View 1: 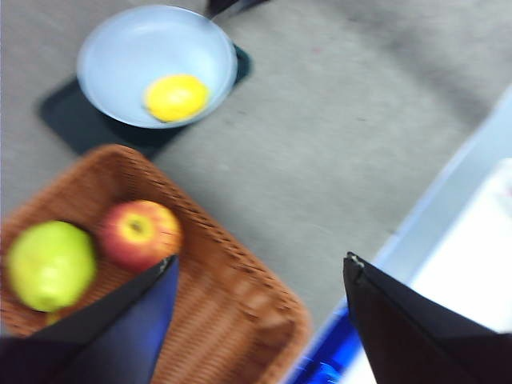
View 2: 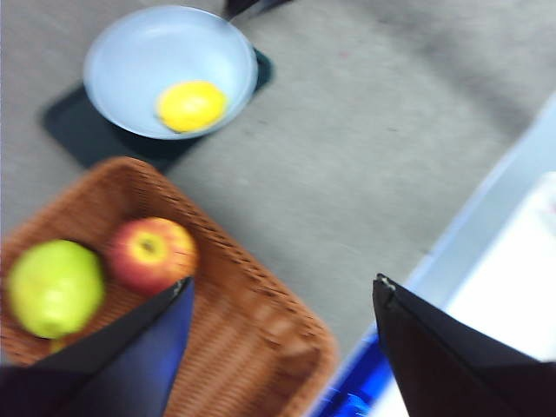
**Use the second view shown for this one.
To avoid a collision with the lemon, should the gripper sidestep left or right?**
right

